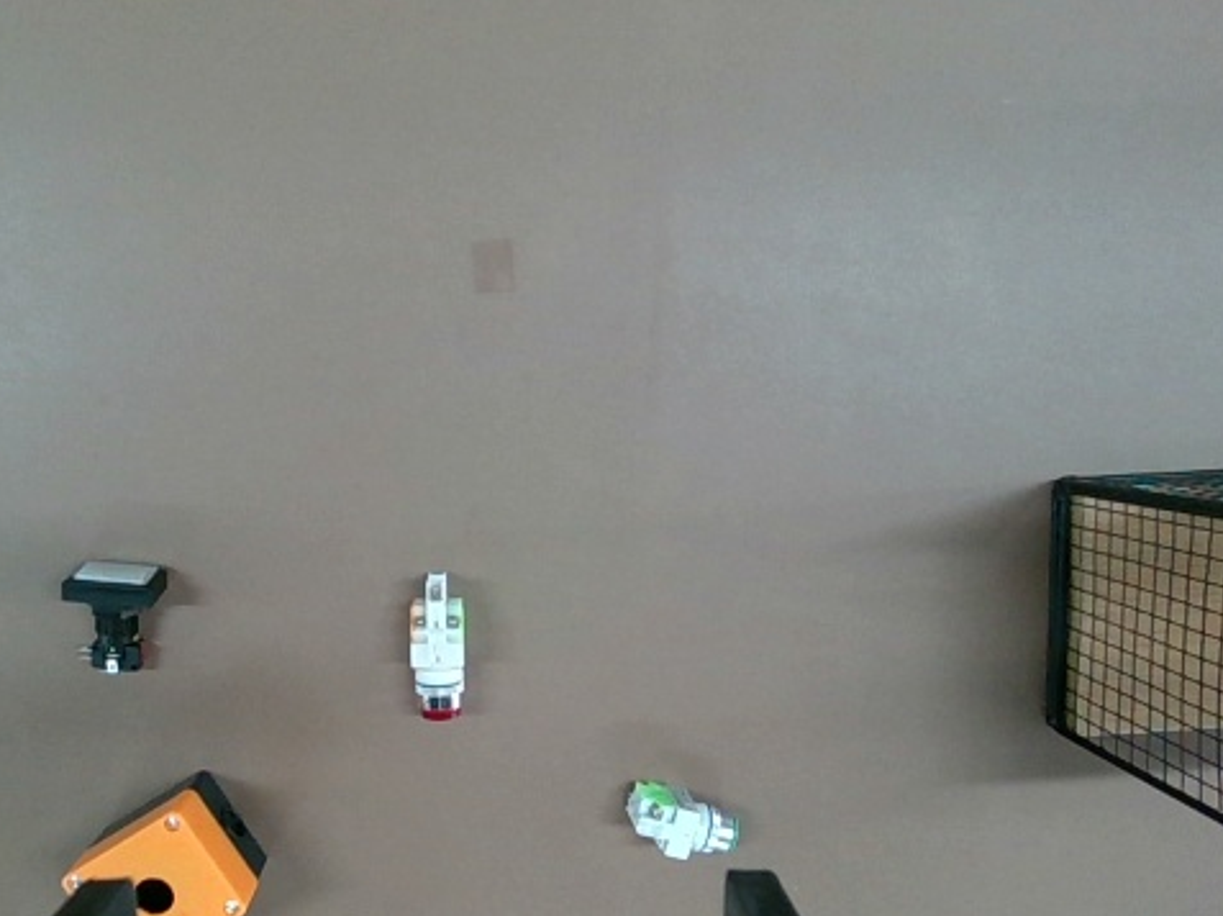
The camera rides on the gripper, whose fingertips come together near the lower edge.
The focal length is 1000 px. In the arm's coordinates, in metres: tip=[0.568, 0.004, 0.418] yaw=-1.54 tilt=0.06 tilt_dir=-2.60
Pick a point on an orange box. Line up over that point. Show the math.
Orange box: pixel (188, 850)
Spot straight below the gripper: (462, 527)
Offset right in the image ≈ -0.152 m
Offset up in the image ≈ -0.164 m
Image right, in the arm's axes = (cos(yaw), sin(yaw)) = (cos(-1.54), sin(-1.54)) = (0.031, -1.000)
Image up, in the arm's axes = (-sin(yaw), cos(yaw)) = (1.000, 0.031)
Move = offset right · image right + offset up · image up = -0.152 · (0.031, -1.000) + (-0.164) · (1.000, 0.031) = (-0.169, 0.147) m
New position = tip + move = (0.568, 0.004) + (-0.169, 0.147) = (0.399, 0.151) m
Length of the move = √((-0.169)² + 0.147²) = 0.224 m
Already lined up (within 0.02 m)? 0.224 ≥ 0.02, so no
